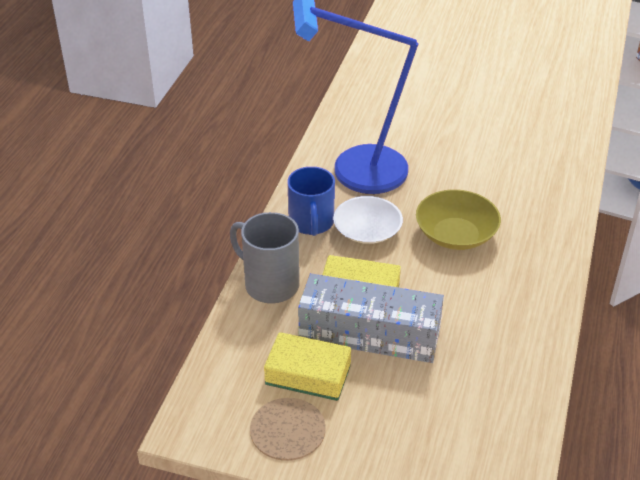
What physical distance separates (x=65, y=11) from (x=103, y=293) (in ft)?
3.401

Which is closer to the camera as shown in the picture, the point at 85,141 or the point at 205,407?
the point at 205,407

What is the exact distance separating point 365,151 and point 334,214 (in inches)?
7.22

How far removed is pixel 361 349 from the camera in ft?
4.766

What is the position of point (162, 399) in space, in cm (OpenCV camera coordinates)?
(-39.0, 39.5, 254.4)

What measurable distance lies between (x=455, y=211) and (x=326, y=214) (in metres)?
0.214

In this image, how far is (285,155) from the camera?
3275mm

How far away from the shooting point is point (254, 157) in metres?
3.268

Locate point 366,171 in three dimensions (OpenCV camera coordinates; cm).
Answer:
(7.8, -11.5, 172.9)

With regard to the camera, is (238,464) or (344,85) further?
(344,85)

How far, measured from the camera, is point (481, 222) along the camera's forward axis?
164.4 centimetres

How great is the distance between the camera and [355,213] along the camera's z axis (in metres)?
1.664

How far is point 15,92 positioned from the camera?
11.610 feet

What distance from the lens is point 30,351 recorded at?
2661mm

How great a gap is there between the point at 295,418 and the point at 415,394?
16.8 centimetres

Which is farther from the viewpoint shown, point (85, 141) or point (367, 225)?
point (85, 141)

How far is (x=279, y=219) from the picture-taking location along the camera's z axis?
151.6 cm
